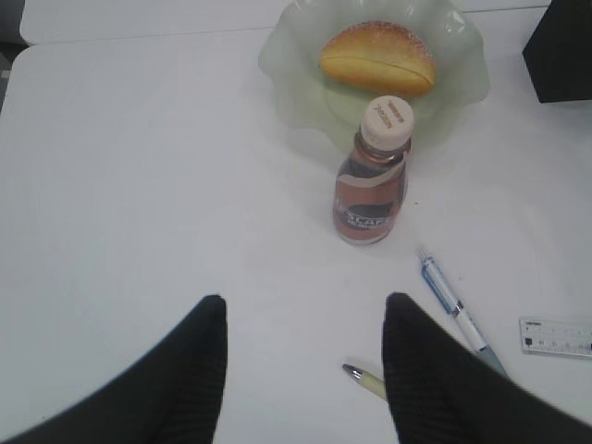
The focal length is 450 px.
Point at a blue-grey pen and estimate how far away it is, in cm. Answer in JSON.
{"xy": [432, 275], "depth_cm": 39.3}
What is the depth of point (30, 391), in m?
0.37
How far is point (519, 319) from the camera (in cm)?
38.6
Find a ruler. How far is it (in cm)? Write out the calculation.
Position in the image: (543, 337)
Opposite edges: (554, 354), (557, 321)
Size in the image = √((557 - 554)² + (354 - 321)²) = 33 px
Physical size ≈ 2.7 cm
Distance from the camera = focal length · physical size / size in the image = 450 · 2.7 / 33 = 36.8 cm
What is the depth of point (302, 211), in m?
0.43
